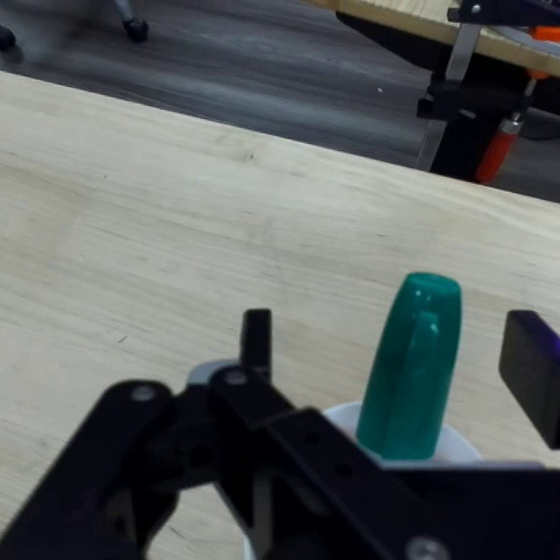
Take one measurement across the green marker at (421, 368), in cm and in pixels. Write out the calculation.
True size ≈ 2.0 cm
Edges: (374, 359), (452, 375)
Apparent size = √((452 - 374)² + (375 - 359)²) = 80 px
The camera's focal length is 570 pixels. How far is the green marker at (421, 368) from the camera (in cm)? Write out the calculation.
Distance = focal length × true size / apparent size = 570 × 2.0 / 80 = 14.2 cm
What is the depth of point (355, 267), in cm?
28.9
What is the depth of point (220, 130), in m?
0.334
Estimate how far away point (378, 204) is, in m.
0.307
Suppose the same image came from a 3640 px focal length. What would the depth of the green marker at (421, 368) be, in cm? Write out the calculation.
Distance = focal length × true size / apparent size = 3640 × 2.0 / 80 = 91.0 cm
